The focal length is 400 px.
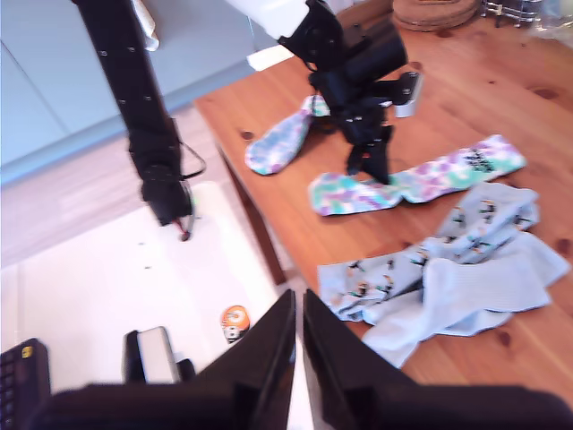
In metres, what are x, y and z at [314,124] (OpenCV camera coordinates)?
(0.041, -0.170, 0.748)

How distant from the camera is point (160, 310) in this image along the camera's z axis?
0.525 metres

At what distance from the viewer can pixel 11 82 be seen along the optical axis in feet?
5.711

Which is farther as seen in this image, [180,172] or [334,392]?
[180,172]

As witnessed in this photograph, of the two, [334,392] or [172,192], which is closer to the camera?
[334,392]

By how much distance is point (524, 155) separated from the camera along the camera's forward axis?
605mm

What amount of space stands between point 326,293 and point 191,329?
0.565ft

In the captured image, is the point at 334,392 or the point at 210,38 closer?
the point at 334,392

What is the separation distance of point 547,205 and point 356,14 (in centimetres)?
66.5

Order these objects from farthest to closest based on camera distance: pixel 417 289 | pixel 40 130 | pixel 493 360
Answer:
1. pixel 40 130
2. pixel 417 289
3. pixel 493 360

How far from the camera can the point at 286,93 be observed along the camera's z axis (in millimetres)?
836

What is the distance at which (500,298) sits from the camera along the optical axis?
1.499ft

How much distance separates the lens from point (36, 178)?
2.047 m

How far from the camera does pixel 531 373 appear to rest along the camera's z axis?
415mm

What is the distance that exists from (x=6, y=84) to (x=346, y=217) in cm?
182.5

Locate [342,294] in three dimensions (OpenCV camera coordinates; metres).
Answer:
(0.060, 0.093, 0.491)

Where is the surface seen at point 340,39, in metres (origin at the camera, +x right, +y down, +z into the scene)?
(0.055, -0.204, 0.469)

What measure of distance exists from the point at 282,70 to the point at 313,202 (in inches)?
16.65

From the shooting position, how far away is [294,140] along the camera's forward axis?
2.295 feet

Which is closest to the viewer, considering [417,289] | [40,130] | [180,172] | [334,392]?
[334,392]

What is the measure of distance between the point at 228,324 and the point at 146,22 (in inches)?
67.15

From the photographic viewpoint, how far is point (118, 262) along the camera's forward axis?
59.6 centimetres

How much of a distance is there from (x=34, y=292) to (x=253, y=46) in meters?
1.829
